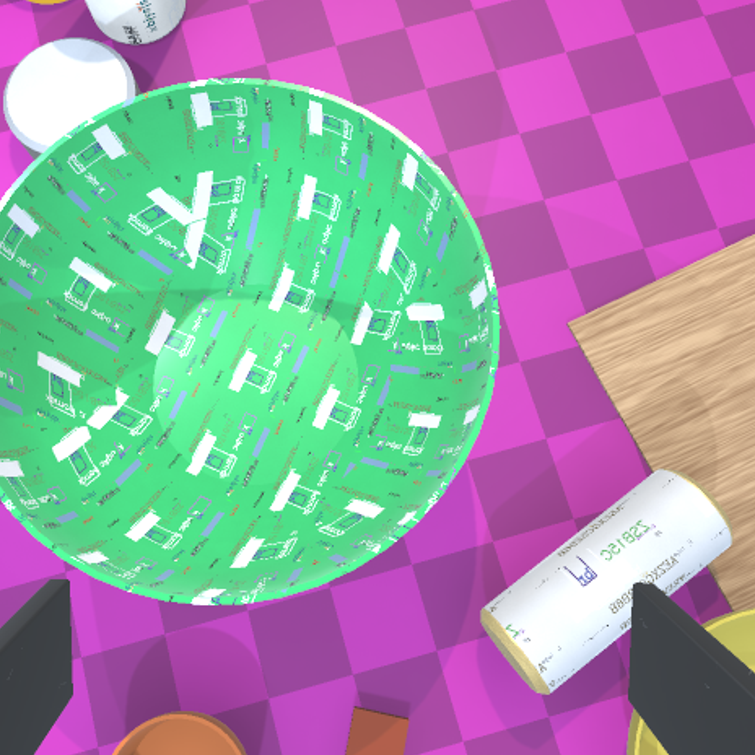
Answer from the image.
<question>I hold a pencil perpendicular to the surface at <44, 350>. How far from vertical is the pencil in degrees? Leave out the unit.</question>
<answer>65</answer>
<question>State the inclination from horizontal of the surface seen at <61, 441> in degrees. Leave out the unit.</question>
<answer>63</answer>
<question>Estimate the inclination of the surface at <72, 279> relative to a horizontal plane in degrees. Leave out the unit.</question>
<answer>64</answer>
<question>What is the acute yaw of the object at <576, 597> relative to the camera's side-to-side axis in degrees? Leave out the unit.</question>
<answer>37</answer>
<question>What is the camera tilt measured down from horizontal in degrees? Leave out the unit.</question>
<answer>76</answer>
